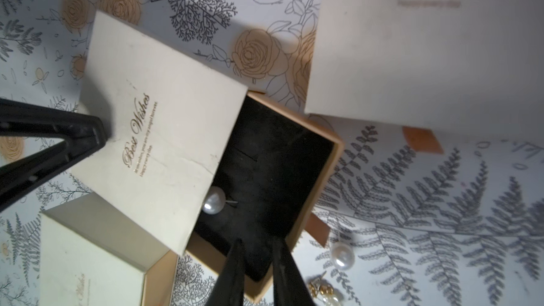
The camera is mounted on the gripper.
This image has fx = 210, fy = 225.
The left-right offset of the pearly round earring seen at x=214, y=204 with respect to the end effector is 0.9 inches left.
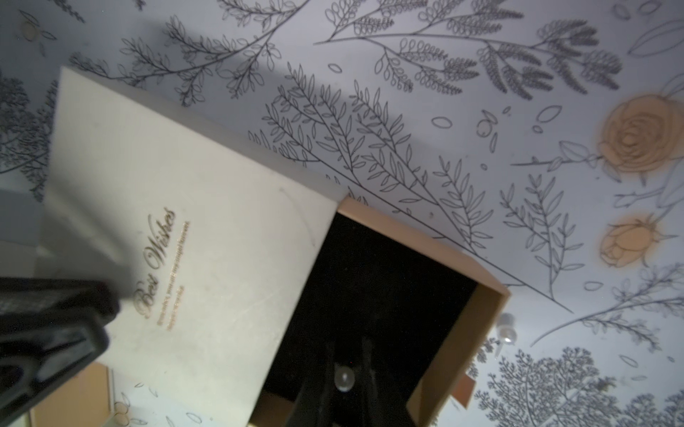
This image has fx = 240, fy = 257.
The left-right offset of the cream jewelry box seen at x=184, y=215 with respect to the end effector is 2.1 inches left.
